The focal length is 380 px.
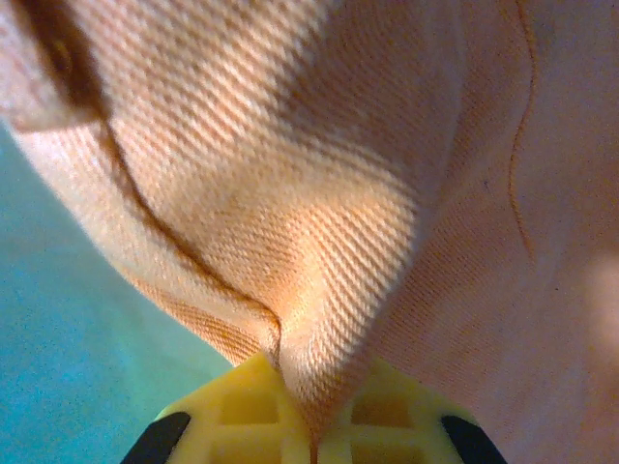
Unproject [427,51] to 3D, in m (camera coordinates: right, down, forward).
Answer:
(0.021, -0.032, 0.067)

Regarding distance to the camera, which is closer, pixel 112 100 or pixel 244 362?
pixel 112 100

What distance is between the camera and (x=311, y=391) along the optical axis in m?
0.070

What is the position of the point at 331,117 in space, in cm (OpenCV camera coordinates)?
(0.3, -1.8, 6.1)

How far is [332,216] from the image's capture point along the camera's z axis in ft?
0.215

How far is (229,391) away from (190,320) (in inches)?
0.77

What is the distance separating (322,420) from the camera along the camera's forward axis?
6.8 cm

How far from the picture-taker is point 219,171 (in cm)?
6.1

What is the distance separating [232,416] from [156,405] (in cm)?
3.5

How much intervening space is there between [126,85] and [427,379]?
0.411 feet

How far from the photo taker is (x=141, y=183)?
6.2 centimetres

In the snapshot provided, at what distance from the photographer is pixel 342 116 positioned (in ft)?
0.201

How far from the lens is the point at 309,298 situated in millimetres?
70

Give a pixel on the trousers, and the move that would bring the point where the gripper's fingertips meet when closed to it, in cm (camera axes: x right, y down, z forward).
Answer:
(319, 214), offset (0.1, -3.3, -2.9)

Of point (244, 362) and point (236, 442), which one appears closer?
point (236, 442)

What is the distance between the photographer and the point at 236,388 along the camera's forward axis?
0.072m

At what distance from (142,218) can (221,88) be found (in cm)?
2.6
